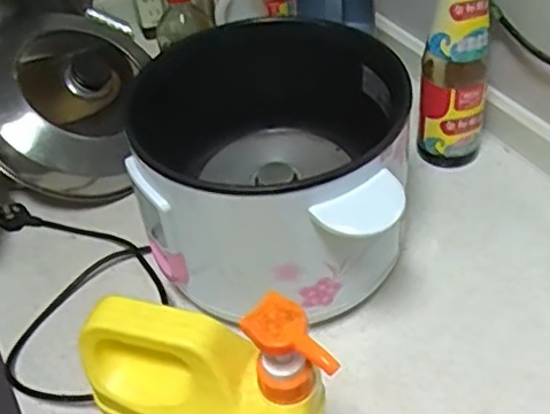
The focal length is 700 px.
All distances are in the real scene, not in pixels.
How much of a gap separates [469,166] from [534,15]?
0.599ft

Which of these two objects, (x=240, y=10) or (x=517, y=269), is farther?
(x=240, y=10)

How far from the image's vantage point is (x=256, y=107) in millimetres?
706

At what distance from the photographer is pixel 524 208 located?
0.760 m

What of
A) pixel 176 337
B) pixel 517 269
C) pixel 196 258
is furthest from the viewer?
pixel 517 269

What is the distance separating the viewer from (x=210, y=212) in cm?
59.9

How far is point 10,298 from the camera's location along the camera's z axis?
699 mm

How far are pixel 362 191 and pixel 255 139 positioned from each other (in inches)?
8.30

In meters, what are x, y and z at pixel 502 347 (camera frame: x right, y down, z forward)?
(0.201, 0.124, 0.629)

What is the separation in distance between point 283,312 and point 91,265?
0.415 meters

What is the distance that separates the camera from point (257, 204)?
0.622 m

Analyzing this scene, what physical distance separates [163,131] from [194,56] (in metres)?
0.078

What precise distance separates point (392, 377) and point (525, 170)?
12.65 inches

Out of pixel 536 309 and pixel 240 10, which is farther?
pixel 240 10

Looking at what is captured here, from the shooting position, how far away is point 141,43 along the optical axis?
1118mm

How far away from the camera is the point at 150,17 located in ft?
3.571

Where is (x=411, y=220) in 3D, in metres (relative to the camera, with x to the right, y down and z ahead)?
(0.146, 0.014, 0.751)

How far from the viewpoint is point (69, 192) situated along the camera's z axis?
2.589ft

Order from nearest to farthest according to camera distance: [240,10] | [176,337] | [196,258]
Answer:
1. [176,337]
2. [196,258]
3. [240,10]

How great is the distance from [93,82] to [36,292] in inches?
10.34

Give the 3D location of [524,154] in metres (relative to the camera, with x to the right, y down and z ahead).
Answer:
(0.287, -0.060, 0.808)

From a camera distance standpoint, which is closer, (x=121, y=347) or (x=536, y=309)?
(x=121, y=347)

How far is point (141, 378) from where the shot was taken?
41.6 centimetres
